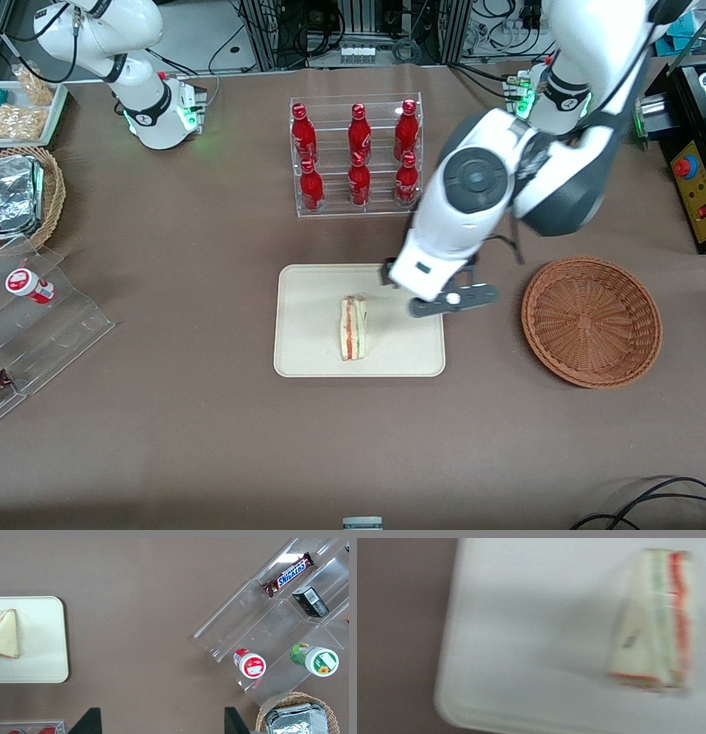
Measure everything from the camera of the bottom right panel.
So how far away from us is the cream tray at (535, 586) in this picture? ~42.8 cm
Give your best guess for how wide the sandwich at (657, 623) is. ~7.4 cm
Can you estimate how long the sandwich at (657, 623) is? ~14.5 cm
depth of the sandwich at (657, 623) ~44.0 cm
